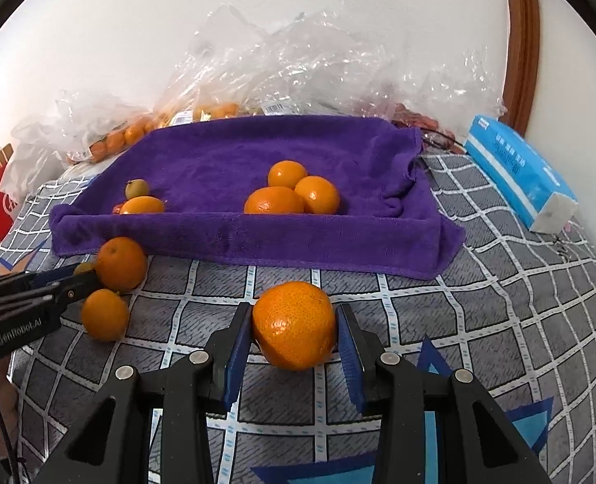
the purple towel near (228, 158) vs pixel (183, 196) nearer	Pixel (183, 196)
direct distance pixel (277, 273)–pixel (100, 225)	15 centimeters
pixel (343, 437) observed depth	9 centimeters
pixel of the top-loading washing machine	Top-loading washing machine not found
